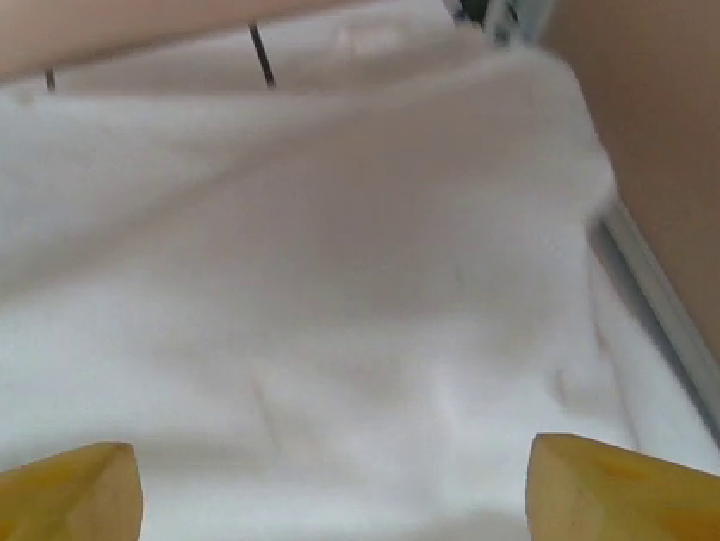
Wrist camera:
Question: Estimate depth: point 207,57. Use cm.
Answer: Around 31.6 cm.

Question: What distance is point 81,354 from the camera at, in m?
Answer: Maybe 0.228 m.

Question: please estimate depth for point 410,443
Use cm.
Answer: The camera is 22.4 cm from point 410,443.

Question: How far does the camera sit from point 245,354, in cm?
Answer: Roughly 23.1 cm.

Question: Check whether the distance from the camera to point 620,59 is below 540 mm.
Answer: Yep.

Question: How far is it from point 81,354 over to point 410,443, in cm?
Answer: roughly 11.4 cm

